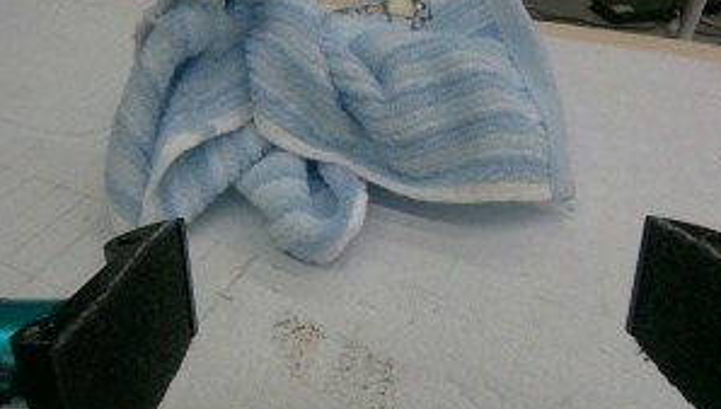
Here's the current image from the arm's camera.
The spot at [110, 233] or the spot at [666, 13], farther from camera?
Answer: the spot at [666, 13]
How far does the spot at [199, 383] lie from the point of view of this shot?
Answer: around 17.0 cm
Does the camera see the spot at [632, 366] from a shorter distance than the spot at [187, 88]?
Answer: yep
